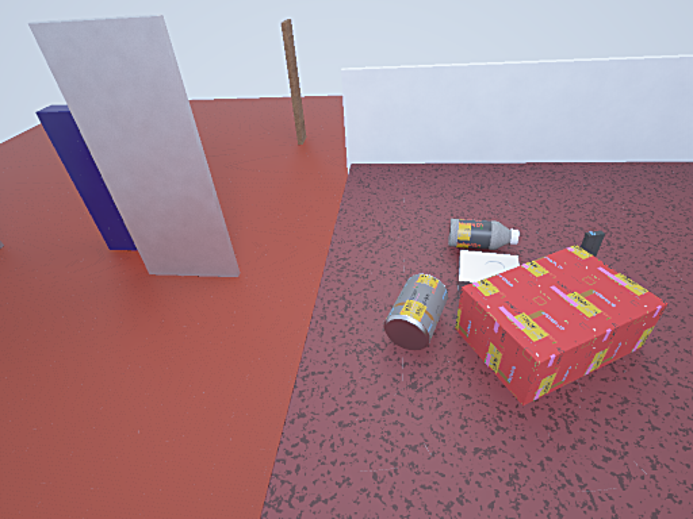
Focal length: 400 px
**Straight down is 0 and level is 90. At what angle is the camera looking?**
Roughly 52 deg.

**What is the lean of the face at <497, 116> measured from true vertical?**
Roughly 0 deg.

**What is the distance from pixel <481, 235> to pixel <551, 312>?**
Roughly 0.27 meters.

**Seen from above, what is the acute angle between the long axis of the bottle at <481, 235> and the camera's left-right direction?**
Roughly 12 deg.

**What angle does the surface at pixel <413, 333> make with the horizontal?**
Roughly 89 deg.

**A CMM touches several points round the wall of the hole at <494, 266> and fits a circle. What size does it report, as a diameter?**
Roughly 0.03 meters.

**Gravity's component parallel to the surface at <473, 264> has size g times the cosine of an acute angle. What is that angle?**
Roughly 90 deg.

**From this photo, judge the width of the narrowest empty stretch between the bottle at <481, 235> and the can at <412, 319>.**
Roughly 0.16 meters.

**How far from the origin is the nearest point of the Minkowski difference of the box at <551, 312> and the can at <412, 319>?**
Roughly 0.02 meters.

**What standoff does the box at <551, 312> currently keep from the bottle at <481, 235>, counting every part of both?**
Roughly 0.11 meters.

